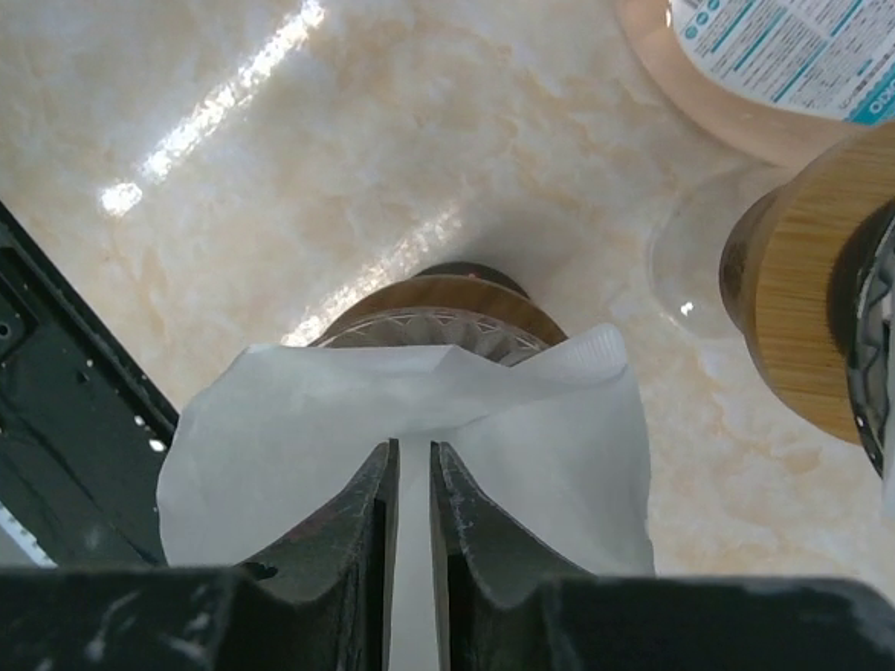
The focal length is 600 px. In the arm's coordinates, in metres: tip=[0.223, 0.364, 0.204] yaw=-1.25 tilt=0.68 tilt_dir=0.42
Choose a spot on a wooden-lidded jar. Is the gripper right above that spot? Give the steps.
Wooden-lidded jar: at (804, 260)
Spot straight below the gripper: (414, 453)
Gap right in the image ≈ 0.109 m
Gap up in the image ≈ 0.048 m
Image right, in the arm's axes = (cos(yaw), sin(yaw)) = (cos(-1.25), sin(-1.25)) = (0.315, -0.949)
Image up, in the arm's axes = (-sin(yaw), cos(yaw)) = (0.949, 0.315)
Move = gap right × image right + gap up × image up = 0.109 × (0.315, -0.949) + 0.048 × (0.949, 0.315) = (0.080, -0.088) m
Goal = tip + move = (0.223, 0.364) + (0.080, -0.088) = (0.303, 0.276) m
Distance to move = √(0.080² + (-0.088)²) = 0.119 m
Lined up (within 0.02 m)? 0.119 ≥ 0.02, so no
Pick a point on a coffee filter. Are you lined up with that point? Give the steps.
Coffee filter: at (278, 428)
Spot straight below the gripper: (414, 453)
Gap right in the image ≈ -0.028 m
Gap up in the image ≈ 0.012 m
Image right, in the arm's axes = (cos(yaw), sin(yaw)) = (cos(-1.25), sin(-1.25)) = (0.315, -0.949)
Image up, in the arm's axes = (-sin(yaw), cos(yaw)) = (0.949, 0.315)
Move = gap right × image right + gap up × image up = -0.028 × (0.315, -0.949) + 0.012 × (0.949, 0.315) = (0.003, 0.030) m
Goal = tip + move = (0.223, 0.364) + (0.003, 0.030) = (0.226, 0.394) m
Distance to move = √(0.003² + 0.030²) = 0.030 m
Lined up (within 0.02 m)? 0.030 ≥ 0.02, so no
